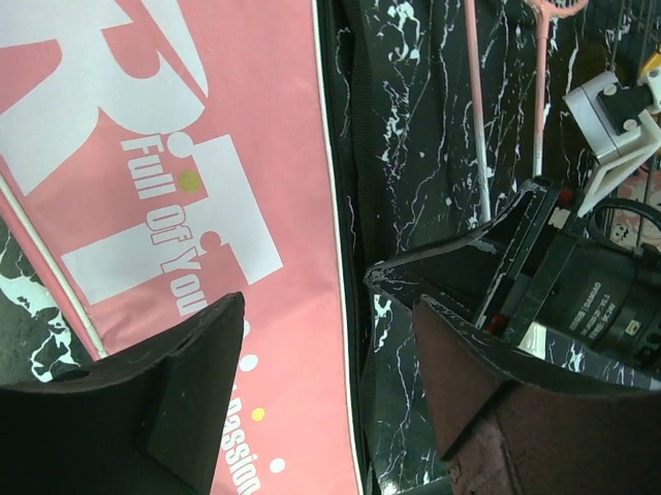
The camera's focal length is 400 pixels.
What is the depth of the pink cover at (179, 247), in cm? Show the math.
True span ≈ 16.0 cm
Edges: (32, 260), (333, 234)
Span in the image = √((333 − 32)² + (260 − 234)²) = 302 px
Distance from the camera = focal length × true span / span in the image = 400 × 16.0 / 302 = 21.2 cm
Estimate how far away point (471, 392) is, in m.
0.087
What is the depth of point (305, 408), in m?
0.265
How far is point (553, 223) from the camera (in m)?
0.194
